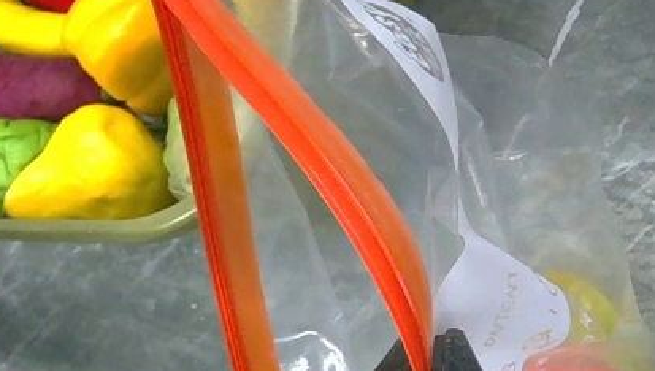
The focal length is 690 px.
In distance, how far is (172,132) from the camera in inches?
15.07

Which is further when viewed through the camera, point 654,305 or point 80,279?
point 80,279

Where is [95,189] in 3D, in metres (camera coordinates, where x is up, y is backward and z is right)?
(-0.004, -0.409, -0.124)

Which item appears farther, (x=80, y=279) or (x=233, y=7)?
(x=80, y=279)

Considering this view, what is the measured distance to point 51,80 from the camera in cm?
48.0

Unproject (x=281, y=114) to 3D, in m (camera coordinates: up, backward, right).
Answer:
(0.012, -0.126, -0.008)

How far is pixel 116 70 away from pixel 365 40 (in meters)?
0.284

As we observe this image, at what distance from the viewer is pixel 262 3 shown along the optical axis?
0.506 ft

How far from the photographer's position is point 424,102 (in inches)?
6.46

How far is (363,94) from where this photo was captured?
158 mm

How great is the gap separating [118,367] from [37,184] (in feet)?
0.477

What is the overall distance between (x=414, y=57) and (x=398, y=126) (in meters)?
0.019

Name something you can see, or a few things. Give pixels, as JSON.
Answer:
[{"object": "zip-top bag", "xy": [473, 164]}, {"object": "orange-red zipper", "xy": [302, 146]}]

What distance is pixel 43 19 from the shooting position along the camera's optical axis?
19.81 inches

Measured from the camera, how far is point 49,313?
20.91 inches

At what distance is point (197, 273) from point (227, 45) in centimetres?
35.9

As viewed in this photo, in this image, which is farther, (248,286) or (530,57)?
(530,57)

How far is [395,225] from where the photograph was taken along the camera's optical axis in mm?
122
